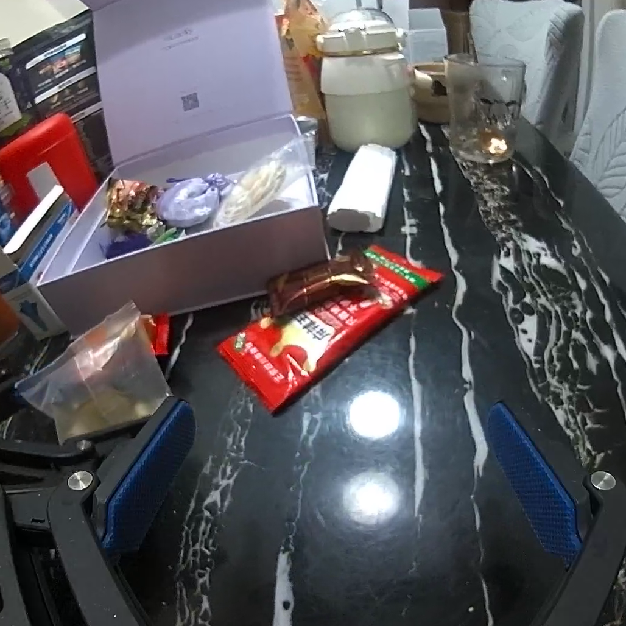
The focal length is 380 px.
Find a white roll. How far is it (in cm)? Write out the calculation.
Pixel: (365, 186)
Endpoints: (340, 184), (389, 194)
Span in pixels = sqrt((389 - 340)^2 + (194 - 184)^2) = 50 px
Real span ≈ 4.3 cm
Depth = focal length * real span / span in pixels = 380 * 4.3 / 50 = 32.7 cm
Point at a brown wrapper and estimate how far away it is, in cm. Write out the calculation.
Pixel: (319, 284)
Endpoints: (269, 300), (371, 265)
Span in pixels = sqrt((371 - 269)^2 + (300 - 265)^2) = 108 px
Real span ≈ 6.8 cm
Depth = focal length * real span / span in pixels = 380 * 6.8 / 108 = 23.9 cm
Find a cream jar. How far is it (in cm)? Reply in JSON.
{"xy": [365, 87], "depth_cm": 33.7}
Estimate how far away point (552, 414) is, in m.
0.162
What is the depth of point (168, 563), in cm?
12.9
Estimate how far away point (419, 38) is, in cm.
66.5
